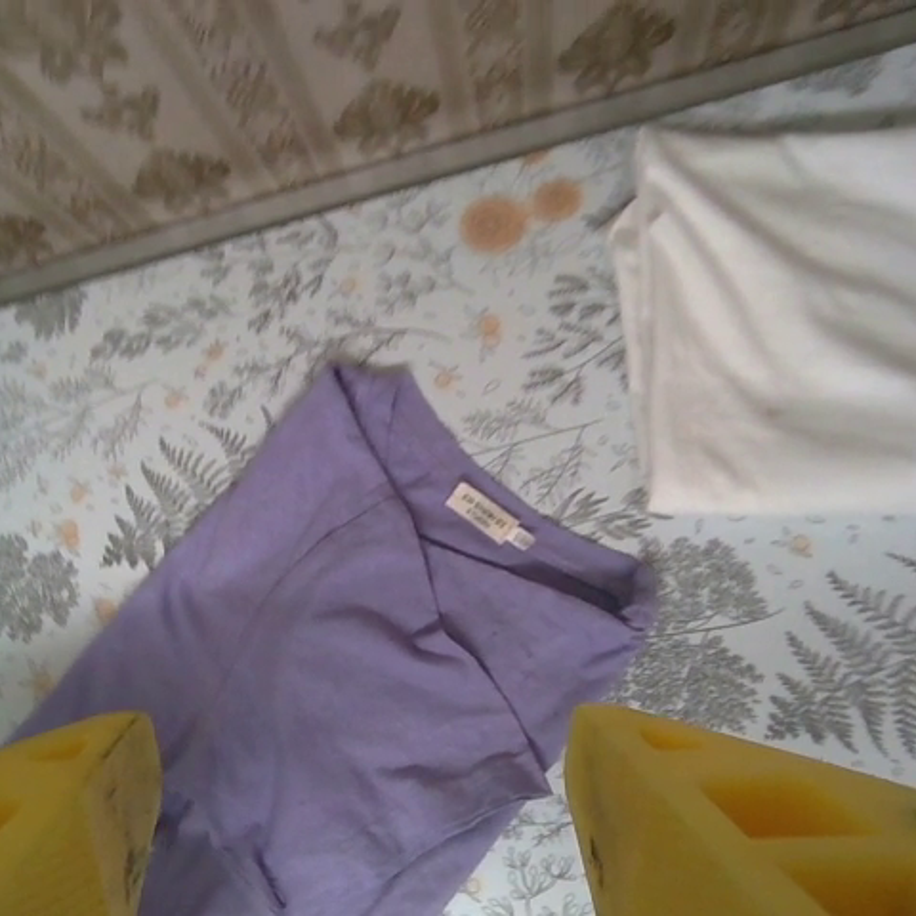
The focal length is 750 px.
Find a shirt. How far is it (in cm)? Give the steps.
Location: (348, 649)
Opposite edges: (171, 551), (501, 831)
Size in the image = √((501 - 171)² + (831 - 551)²) = 433 px
Real size ≈ 24.8 cm
Depth = focal length × real size / size in the image = 750 × 24.8 / 433 = 43.0 cm
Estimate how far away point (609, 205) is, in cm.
44.5
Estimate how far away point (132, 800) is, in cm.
8.4
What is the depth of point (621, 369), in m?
0.423
